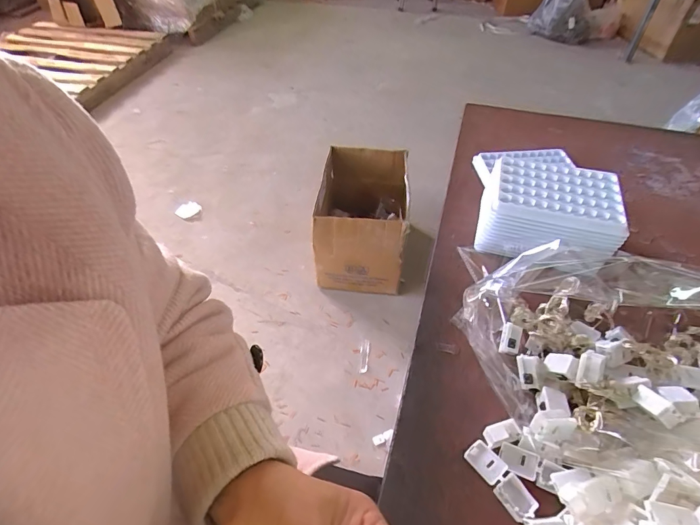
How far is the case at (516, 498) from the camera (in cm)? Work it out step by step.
Endpoints: (502, 479), (533, 517)
Real size ≈ 3.6 cm
Apparent size = √((533 - 502)² + (517 - 479)²) = 49 px
Focal length ≈ 390 px
Depth = focal length × real size / apparent size = 390 × 3.6 / 49 = 28.7 cm
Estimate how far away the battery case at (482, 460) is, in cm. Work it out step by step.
Endpoints: (470, 445), (501, 479)
Real size ≈ 3.5 cm
Apparent size = √((501 - 470)² + (479 - 445)²) = 46 px
Depth = focal length × real size / apparent size = 390 × 3.5 / 46 = 29.7 cm
